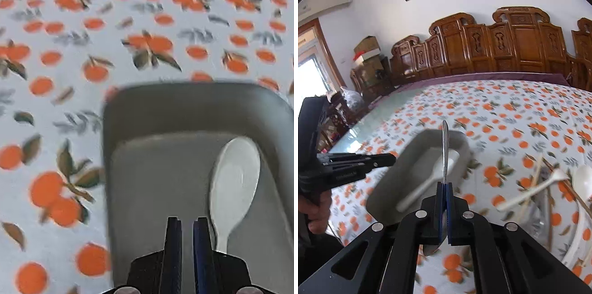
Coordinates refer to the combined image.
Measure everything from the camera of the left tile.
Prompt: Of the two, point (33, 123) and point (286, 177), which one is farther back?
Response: point (33, 123)

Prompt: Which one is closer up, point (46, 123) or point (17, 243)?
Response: point (17, 243)

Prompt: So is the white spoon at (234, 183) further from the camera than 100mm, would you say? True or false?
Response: True

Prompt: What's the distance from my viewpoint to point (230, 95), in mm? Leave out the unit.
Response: 227

